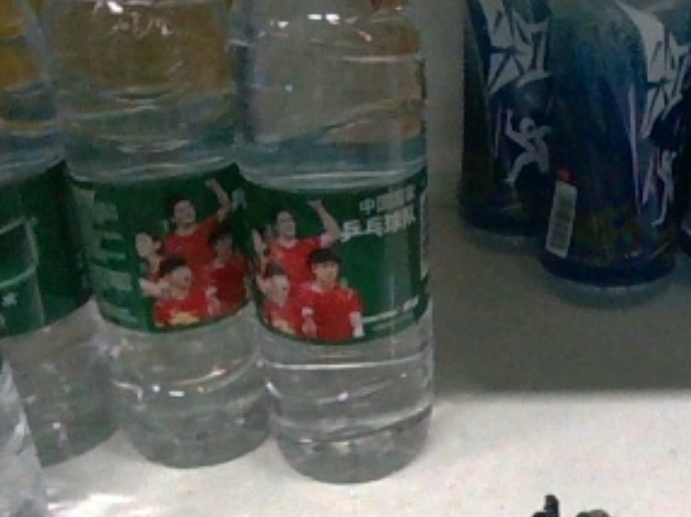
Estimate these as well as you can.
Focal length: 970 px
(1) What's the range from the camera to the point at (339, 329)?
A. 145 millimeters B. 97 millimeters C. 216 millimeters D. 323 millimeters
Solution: D.
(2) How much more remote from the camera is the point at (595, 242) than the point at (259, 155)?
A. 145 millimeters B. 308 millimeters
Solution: A.
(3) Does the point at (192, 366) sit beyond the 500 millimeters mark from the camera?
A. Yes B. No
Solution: B.
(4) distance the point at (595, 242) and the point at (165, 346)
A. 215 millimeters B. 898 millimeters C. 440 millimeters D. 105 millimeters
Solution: A.
